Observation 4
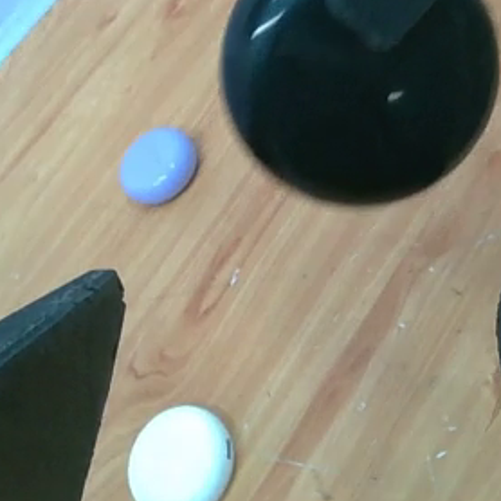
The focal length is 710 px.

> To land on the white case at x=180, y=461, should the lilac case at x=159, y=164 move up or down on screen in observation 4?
Down
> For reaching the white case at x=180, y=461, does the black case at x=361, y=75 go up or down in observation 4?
Down
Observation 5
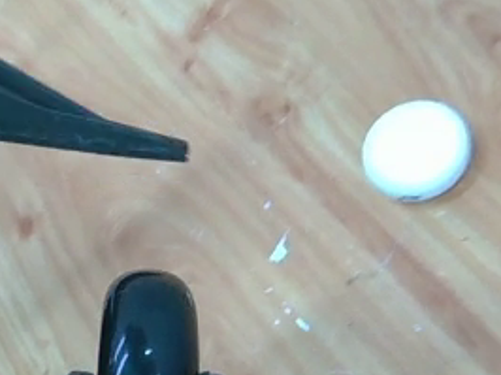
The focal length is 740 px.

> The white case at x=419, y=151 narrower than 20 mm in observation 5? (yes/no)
No
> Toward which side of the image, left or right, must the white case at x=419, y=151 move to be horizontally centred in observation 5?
Left
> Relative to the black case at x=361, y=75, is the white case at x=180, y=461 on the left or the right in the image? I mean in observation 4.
Left
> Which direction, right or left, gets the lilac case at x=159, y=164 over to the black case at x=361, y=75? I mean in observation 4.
Right
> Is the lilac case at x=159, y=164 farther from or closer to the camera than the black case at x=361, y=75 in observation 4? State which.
Farther
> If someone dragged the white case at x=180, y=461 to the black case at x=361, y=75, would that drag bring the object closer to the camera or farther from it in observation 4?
Closer
